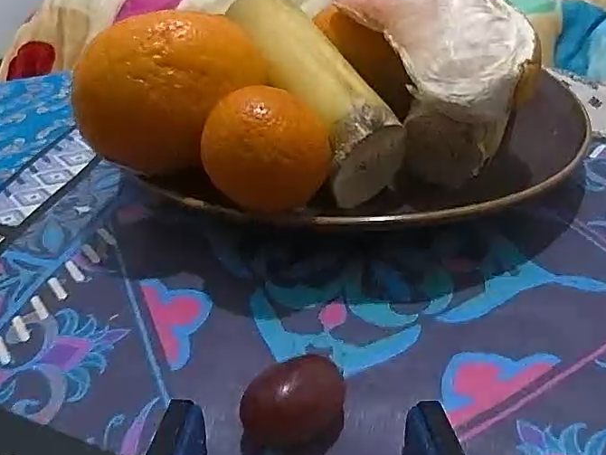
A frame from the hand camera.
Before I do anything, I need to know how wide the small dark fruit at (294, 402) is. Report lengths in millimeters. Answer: Roughly 24 millimeters
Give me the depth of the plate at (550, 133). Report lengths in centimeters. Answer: Roughly 19.7 centimeters
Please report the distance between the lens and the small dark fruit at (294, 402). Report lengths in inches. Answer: Roughly 4.6 inches
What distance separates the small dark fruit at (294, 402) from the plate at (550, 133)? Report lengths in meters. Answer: Roughly 0.152 meters
